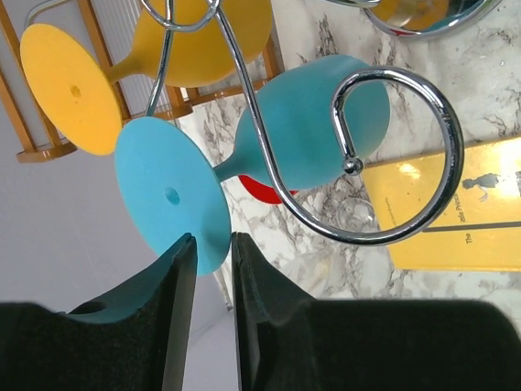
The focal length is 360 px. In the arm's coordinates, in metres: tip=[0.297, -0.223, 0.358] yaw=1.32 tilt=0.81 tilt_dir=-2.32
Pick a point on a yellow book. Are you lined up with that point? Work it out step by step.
Yellow book: at (475, 236)
Where the gripper would land if lowered straight down: (220, 236)
Offset right in the image ≈ 0.075 m
Offset up in the image ≈ -0.146 m
Image right, in the arm's axes = (cos(yaw), sin(yaw)) = (cos(1.32), sin(1.32)) = (0.248, 0.969)
Image up, in the arm's axes = (-sin(yaw), cos(yaw)) = (-0.969, 0.248)
Move = offset right * image right + offset up * image up = 0.075 * (0.248, 0.969) + (-0.146) * (-0.969, 0.248) = (0.160, 0.036) m
Target = tip + move = (0.297, -0.223) + (0.160, 0.036) = (0.457, -0.187) m
Length of the move = sqrt(0.160^2 + 0.036^2) = 0.164 m
Lined up (within 0.02 m)? 0.164 >= 0.02, so no
